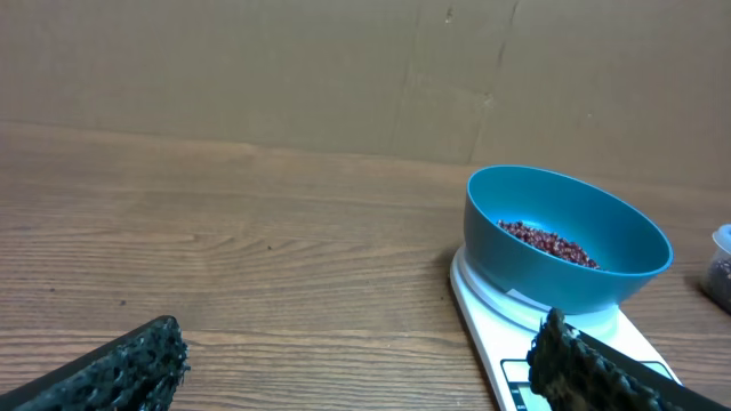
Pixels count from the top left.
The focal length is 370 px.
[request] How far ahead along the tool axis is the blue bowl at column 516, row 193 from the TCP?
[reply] 29.0 cm
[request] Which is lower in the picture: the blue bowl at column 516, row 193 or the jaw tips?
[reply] The jaw tips
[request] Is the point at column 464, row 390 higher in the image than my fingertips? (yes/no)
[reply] No
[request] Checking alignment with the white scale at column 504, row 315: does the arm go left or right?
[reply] Right
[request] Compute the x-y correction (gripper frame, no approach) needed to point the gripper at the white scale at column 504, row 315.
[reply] 11.3 cm to the right; 14.2 cm down
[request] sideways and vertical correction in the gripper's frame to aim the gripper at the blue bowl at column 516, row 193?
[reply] 15.9 cm to the right; 8.9 cm down
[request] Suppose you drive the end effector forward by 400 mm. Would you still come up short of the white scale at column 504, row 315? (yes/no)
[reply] No
